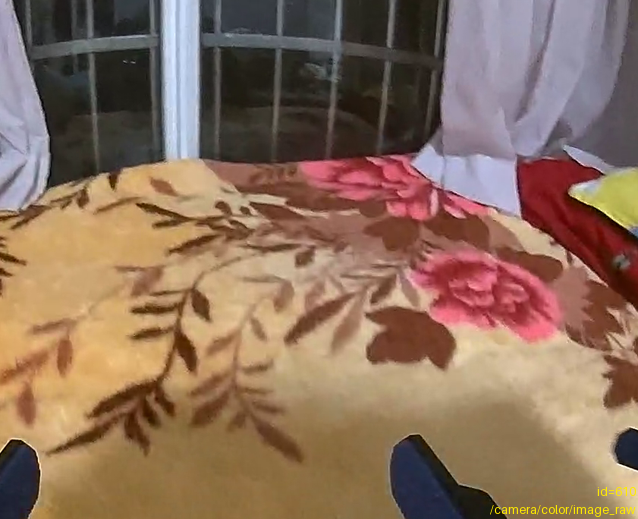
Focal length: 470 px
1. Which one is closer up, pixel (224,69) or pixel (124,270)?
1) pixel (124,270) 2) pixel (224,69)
1) pixel (124,270)
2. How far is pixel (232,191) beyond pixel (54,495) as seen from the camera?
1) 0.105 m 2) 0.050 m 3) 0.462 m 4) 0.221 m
3) 0.462 m
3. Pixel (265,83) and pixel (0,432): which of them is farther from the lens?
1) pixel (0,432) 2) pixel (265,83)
2) pixel (265,83)
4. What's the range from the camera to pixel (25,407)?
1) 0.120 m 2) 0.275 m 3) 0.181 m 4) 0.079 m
2) 0.275 m
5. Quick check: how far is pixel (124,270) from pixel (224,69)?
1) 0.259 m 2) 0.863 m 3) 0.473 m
3) 0.473 m
